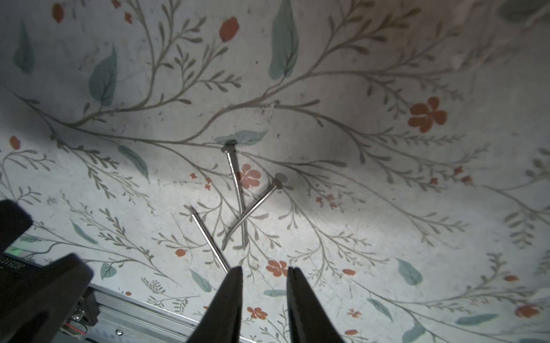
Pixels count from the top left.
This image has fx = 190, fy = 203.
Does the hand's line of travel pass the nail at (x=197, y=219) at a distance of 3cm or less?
No
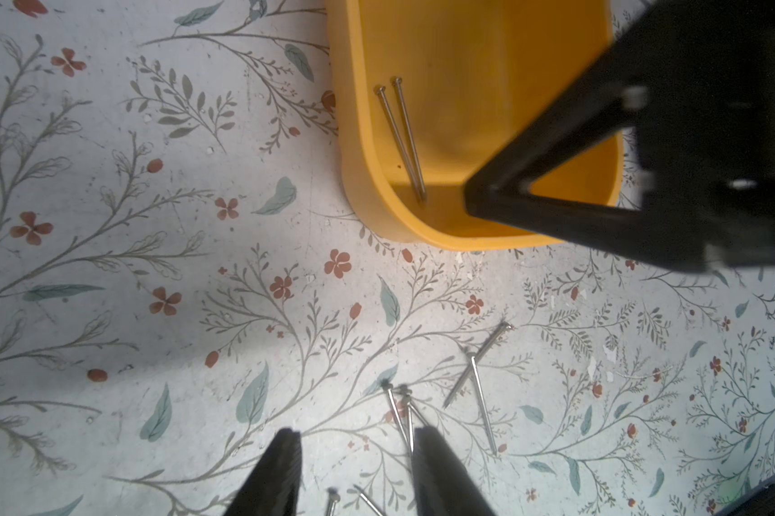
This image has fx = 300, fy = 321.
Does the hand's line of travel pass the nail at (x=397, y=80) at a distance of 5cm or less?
No
